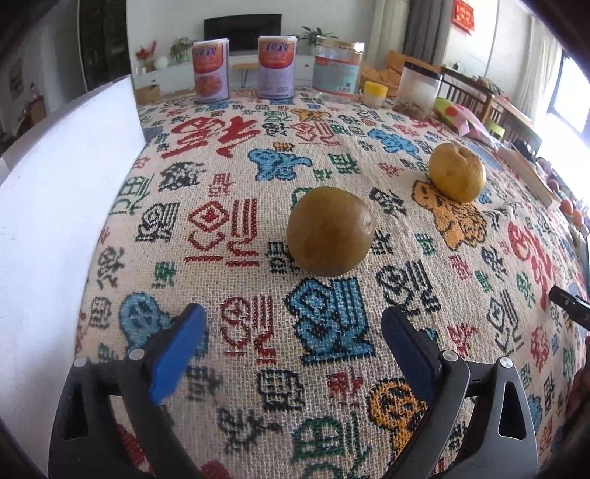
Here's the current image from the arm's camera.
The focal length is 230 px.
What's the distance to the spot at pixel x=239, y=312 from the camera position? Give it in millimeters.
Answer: 118 mm
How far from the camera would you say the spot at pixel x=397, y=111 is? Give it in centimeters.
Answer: 37.8 cm
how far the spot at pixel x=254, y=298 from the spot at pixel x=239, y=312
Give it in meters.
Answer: 0.012 m
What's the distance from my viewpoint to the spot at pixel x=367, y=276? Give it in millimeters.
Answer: 137 mm
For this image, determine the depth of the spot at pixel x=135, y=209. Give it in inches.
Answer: 6.3 in
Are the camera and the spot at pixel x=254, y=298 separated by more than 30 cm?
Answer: nope
